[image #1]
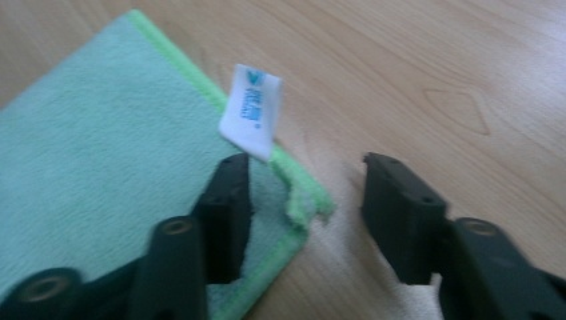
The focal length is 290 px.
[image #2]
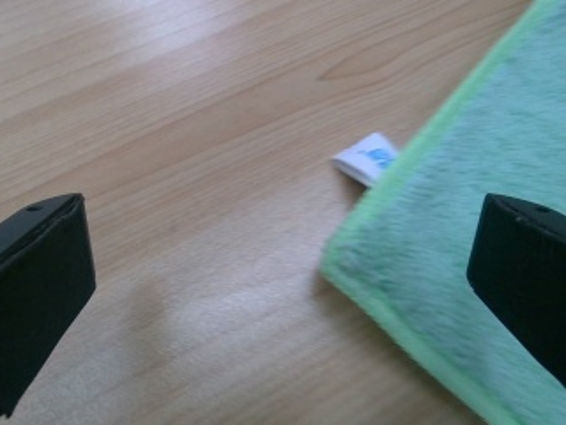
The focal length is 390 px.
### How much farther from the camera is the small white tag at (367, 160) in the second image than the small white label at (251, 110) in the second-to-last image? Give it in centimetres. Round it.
4cm.

